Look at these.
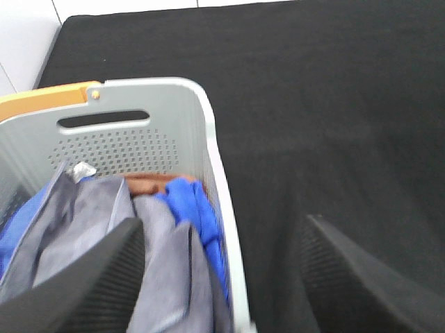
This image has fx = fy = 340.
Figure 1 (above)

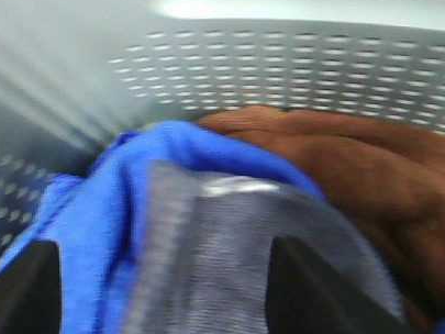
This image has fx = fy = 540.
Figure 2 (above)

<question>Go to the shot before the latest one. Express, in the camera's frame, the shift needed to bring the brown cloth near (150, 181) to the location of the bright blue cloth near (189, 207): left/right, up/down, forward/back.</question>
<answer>2.4 inches to the right, then 0.9 inches down, then 2.7 inches back.</answer>
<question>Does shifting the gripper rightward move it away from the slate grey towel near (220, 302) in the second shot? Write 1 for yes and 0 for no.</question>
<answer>0</answer>
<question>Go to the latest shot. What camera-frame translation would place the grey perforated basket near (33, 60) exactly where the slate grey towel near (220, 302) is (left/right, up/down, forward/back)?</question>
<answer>2.5 inches to the right, then 3.3 inches down, then 0.2 inches forward.</answer>
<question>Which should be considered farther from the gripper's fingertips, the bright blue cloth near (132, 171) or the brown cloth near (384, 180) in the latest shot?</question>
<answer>The brown cloth.</answer>
